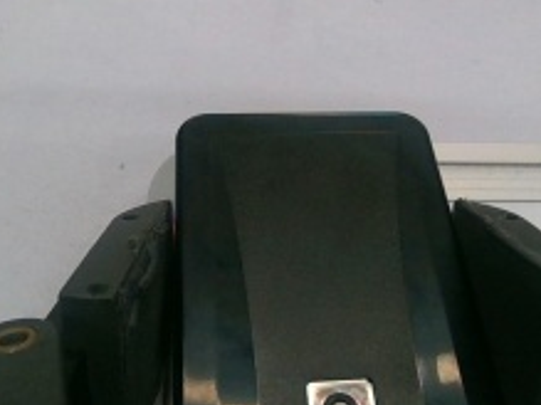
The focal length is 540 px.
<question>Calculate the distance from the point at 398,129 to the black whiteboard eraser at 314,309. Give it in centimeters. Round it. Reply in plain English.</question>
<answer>Going straight from the point at 398,129 to the black whiteboard eraser at 314,309 covers 4 cm.</answer>
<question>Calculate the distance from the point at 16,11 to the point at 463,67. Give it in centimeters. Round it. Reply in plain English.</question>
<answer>Going straight from the point at 16,11 to the point at 463,67 covers 15 cm.</answer>
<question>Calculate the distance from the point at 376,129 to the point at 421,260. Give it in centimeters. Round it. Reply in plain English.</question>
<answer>Going straight from the point at 376,129 to the point at 421,260 covers 3 cm.</answer>
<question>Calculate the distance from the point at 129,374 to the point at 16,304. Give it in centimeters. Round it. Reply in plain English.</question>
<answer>Going straight from the point at 129,374 to the point at 16,304 covers 7 cm.</answer>
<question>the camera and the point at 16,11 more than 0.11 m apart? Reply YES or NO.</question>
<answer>YES.</answer>
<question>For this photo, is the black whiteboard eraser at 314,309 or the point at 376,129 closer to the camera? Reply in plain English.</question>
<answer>Comparing the black whiteboard eraser at 314,309 with the point at 376,129, the nearer to the camera is the black whiteboard eraser at 314,309.</answer>
